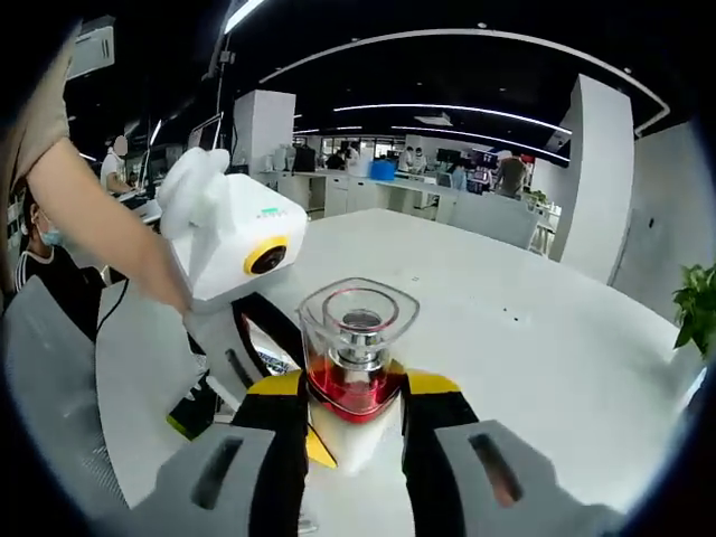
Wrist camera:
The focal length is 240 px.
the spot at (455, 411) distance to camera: 0.07 metres
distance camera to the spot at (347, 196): 2.83 metres
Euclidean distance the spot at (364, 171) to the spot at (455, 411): 3.01 metres
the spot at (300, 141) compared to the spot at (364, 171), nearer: The spot at (364, 171)
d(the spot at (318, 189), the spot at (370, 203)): 1.43 metres
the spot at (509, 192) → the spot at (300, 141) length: 4.88 metres
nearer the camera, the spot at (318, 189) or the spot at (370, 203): The spot at (370, 203)
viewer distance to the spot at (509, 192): 2.84 metres
